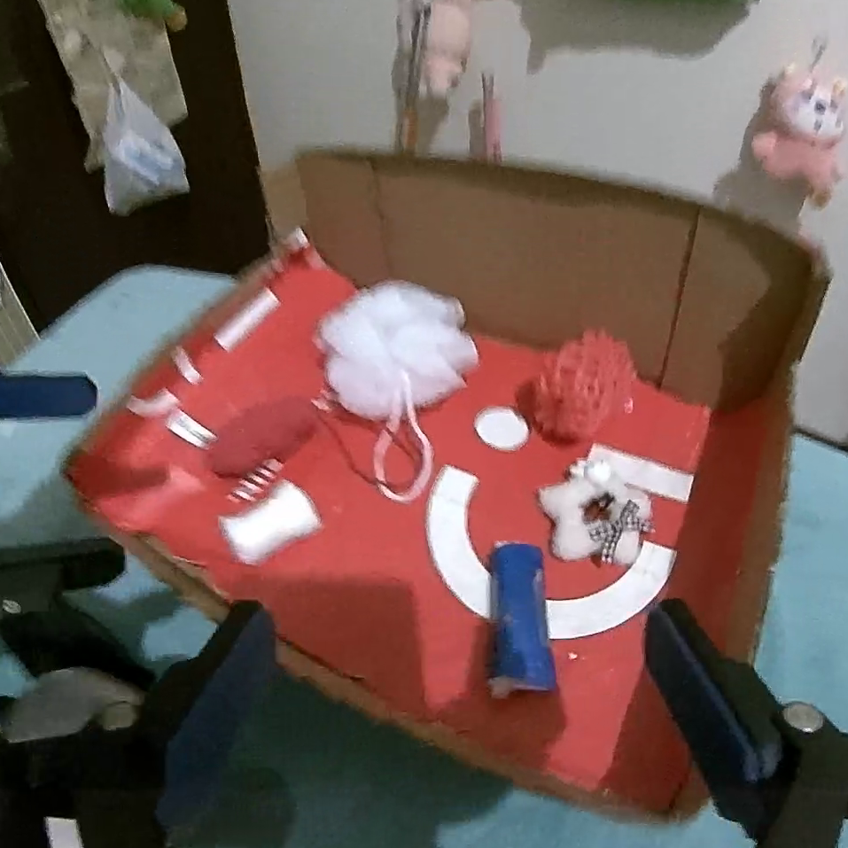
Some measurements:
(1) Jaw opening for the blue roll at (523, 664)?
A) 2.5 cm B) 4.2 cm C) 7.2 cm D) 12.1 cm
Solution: A)
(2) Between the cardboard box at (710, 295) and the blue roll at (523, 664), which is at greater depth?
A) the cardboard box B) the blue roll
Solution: A)
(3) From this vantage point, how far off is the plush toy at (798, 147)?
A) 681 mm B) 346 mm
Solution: A)
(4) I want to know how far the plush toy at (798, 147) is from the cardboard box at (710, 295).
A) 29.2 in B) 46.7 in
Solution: A)
